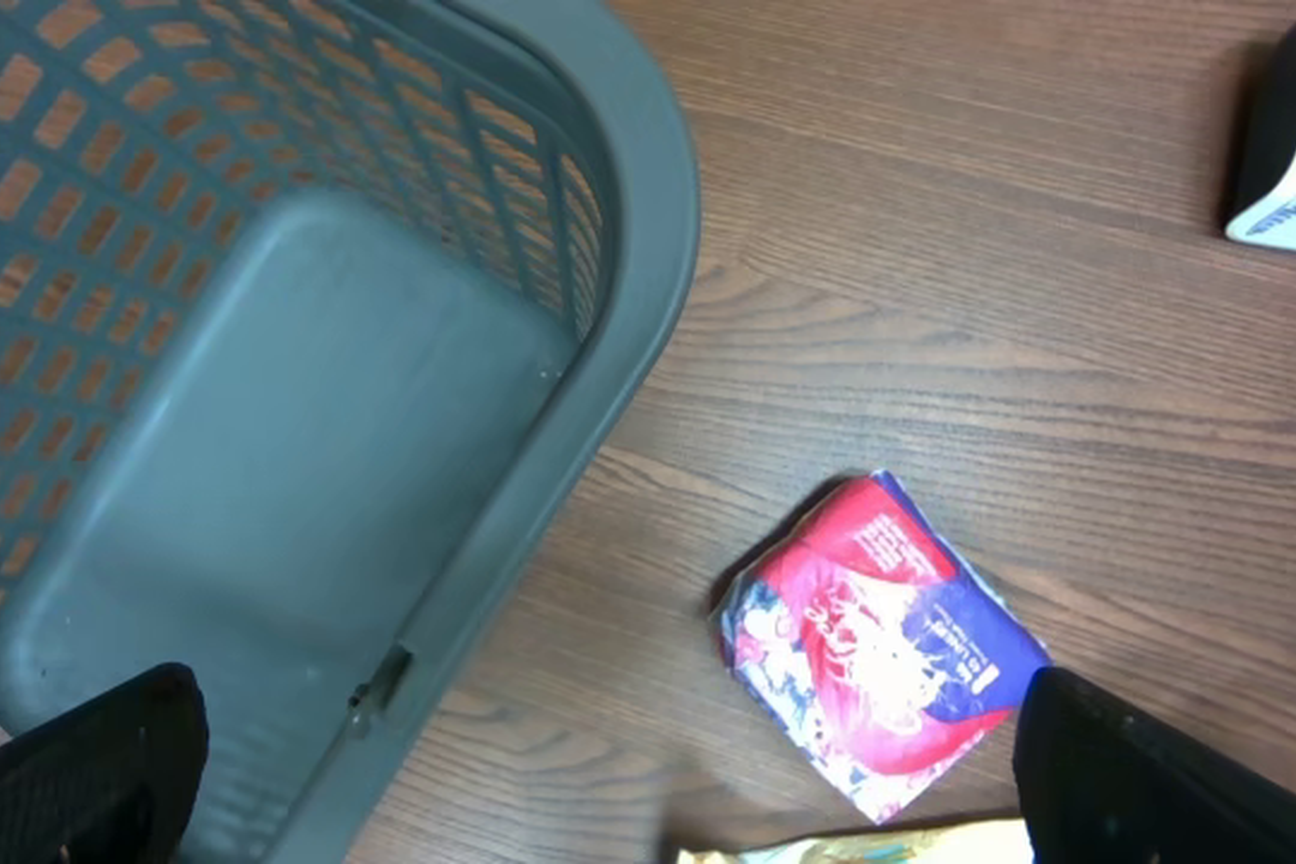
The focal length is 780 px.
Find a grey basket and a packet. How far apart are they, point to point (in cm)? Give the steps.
Grey basket: pixel (262, 243), depth ≈ 45.9 cm
Packet: pixel (879, 651), depth ≈ 37.7 cm
Gap across the image ≈ 39.9 cm
Depth gap = 45.9 - 37.7 = 8.2 cm
Distance = sqrt(gap across the image^2 + depth gap^2) = sqrt(39.9^2 + 8.2^2) = 40.7 cm
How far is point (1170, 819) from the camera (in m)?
0.070
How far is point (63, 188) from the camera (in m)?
0.344
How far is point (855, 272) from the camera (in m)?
0.456
